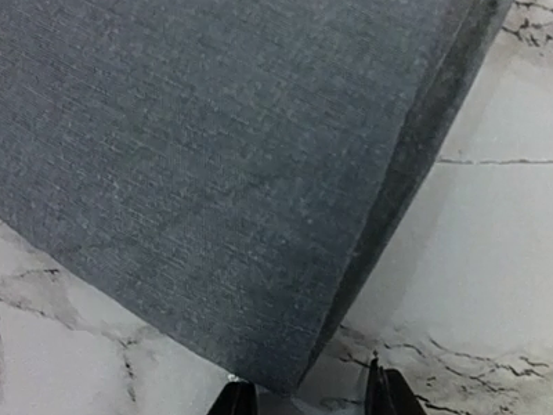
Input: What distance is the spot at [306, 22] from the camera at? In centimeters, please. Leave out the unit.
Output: 8.4
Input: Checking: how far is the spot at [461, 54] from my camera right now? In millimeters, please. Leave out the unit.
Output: 90
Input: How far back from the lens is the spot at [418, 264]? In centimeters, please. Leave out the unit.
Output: 10.0
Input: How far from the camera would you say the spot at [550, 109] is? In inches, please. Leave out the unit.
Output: 3.9
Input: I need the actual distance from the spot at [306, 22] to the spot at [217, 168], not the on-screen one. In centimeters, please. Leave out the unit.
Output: 3.1
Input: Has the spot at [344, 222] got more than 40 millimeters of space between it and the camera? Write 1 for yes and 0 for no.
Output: 1
